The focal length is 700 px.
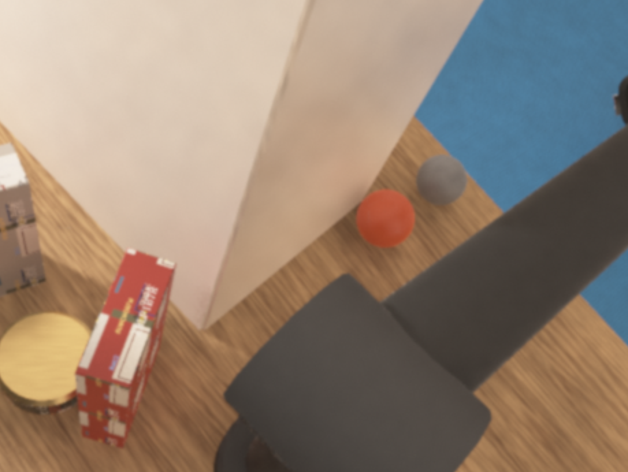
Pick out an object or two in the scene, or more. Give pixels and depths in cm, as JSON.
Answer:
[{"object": "ball", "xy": [385, 218], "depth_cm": 71.7}]

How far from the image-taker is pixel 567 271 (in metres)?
0.378

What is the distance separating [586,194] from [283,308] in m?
0.357

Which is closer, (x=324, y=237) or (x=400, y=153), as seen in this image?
(x=324, y=237)

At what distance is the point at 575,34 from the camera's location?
2.571 m

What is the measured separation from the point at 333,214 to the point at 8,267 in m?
0.311

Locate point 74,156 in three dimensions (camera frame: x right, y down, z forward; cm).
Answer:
(-21.5, -7.1, 63.1)

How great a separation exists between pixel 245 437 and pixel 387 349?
33.4cm

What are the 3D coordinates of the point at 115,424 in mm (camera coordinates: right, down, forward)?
(-153, 145, 530)

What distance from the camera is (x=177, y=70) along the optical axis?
431 mm

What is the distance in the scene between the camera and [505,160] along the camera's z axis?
218.1cm

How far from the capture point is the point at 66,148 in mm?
634

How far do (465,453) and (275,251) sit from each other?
0.384m

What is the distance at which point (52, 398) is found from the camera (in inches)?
22.27

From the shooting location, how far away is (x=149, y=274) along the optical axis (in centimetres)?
49.0

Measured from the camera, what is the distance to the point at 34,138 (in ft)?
2.221
